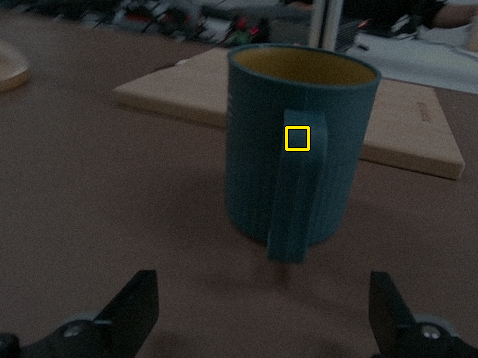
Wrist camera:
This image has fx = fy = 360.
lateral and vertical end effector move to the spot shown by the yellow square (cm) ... right: 1; up: 7
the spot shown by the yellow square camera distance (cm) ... 15
